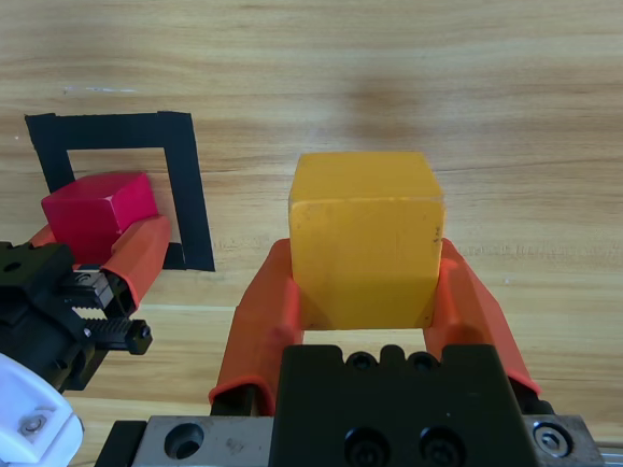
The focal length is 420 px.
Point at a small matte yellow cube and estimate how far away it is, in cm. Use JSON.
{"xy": [367, 210], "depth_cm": 10.7}
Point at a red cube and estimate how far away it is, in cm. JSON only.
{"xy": [91, 210], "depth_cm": 22.0}
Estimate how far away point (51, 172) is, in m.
0.259
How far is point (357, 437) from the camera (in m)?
0.066
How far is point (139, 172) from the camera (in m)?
0.254
